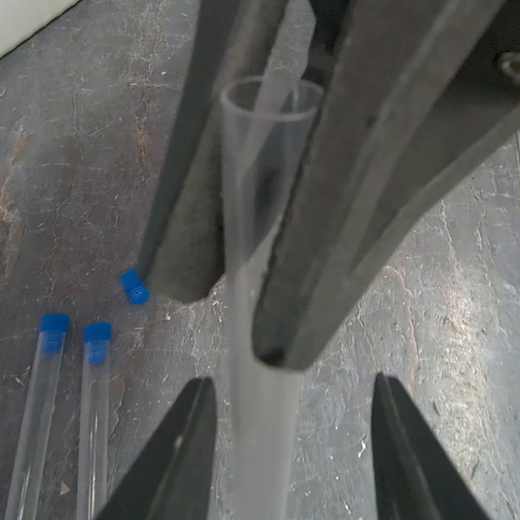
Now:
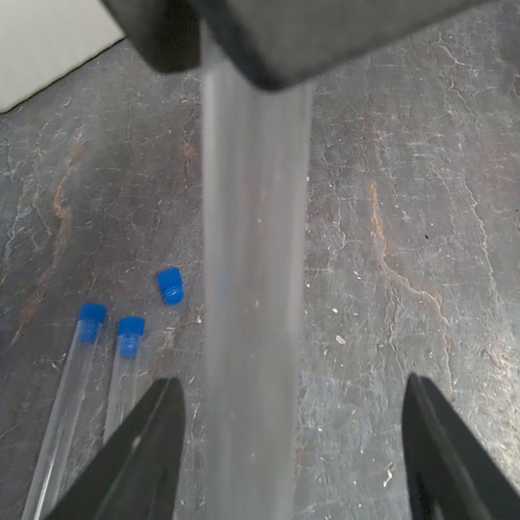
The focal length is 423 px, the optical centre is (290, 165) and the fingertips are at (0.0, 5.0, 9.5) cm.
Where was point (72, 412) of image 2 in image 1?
[43, 425]
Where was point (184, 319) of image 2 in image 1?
[152, 318]
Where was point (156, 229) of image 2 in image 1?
[115, 226]
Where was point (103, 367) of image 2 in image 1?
[71, 376]
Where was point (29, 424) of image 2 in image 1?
out of view
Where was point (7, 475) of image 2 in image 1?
out of view
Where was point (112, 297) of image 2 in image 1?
[74, 303]
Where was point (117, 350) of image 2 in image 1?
[85, 357]
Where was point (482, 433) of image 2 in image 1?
[446, 397]
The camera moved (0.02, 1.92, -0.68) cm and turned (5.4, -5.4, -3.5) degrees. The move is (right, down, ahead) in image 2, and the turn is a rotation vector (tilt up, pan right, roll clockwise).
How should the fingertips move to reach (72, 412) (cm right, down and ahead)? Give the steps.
Match in image 1: (43, 425)
Lens distortion: small
With the camera's turn undone = (43, 425) rotated by (-5.4, 5.4, 3.5) degrees = (64, 453)
Shift in y = 453 − 412 = 41 px
Pixels from centre = 453 − 165 = 288 px
Depth = (focal length × move down − pixels from centre × move ahead) / shift = (423 × 1.92 − 288 × (-0.68)) / 41 = (812.16 − (-195.84)) / 41 = 1008 / 41 = 24.6 cm
Right of the camera ≈ -12.8 cm
Down from the camera ≈ 13.5 cm
From the fingertips = (right, down, depth) − fingertips = (-12.8, 13.5, 24.6) − (0.0, 5.0, 9.5) = (-12.8, 8.5, 15.1) cm
Between the fingers? no
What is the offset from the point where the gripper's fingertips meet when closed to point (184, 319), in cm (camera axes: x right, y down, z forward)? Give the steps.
Match in image 1: (152, 318)
Lens distortion: small
With the camera's turn undone = (152, 318) rotated by (-5.4, 5.4, 3.5) degrees = (180, 352)
Shift in y = 352 − 319 = 33 px
Pixels from centre = 352 − 165 = 187 px
Depth = (focal length × move down − pixels from centre × move ahead) / shift = (423 × 1.92 − 187 × (-0.68)) / 33 = (812.16 − (-127.16)) / 33 = 939.32 / 33 = 28.5 cm
Right of the camera ≈ -7.2 cm
Down from the camera ≈ 9.8 cm
From the fingertips = (right, down, depth) − fingertips = (-7.2, 9.8, 28.5) − (0.0, 5.0, 9.5) = (-7.2, 4.8, 19.0) cm
Between the fingers? no
